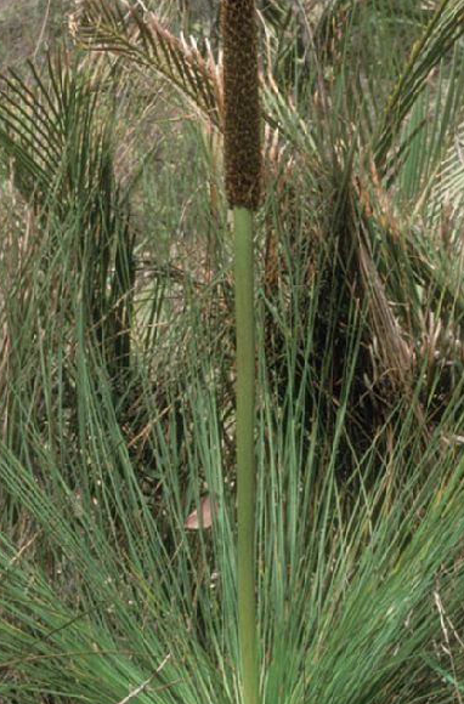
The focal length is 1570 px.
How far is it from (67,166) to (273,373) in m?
0.50

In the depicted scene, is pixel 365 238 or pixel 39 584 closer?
pixel 39 584

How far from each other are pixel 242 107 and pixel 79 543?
0.77 metres

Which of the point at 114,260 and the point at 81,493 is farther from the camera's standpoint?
the point at 114,260

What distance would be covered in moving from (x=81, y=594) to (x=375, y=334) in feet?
2.60

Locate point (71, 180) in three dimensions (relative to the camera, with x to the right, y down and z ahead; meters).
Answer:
(-0.28, -0.29, 2.68)

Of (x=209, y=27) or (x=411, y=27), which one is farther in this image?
(x=209, y=27)

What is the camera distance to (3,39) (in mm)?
5990

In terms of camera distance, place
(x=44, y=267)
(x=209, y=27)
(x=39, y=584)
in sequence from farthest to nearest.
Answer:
(x=209, y=27) → (x=44, y=267) → (x=39, y=584)

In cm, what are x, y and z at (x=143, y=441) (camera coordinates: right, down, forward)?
(-14, 14, 260)

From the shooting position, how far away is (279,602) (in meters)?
2.06

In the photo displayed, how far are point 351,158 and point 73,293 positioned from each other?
0.58 meters

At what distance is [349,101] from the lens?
3104 mm

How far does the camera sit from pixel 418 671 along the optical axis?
81.1 inches

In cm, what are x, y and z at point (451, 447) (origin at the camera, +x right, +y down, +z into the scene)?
(30, 13, 218)

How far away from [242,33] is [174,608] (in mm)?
826

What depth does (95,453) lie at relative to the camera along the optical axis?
7.14 ft

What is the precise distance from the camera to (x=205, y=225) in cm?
281

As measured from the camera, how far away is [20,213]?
2.60 metres

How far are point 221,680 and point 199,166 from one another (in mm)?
1119

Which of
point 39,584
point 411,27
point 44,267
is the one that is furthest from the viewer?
point 411,27

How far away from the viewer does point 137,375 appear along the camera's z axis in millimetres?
2648

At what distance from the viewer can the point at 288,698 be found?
1.99 meters
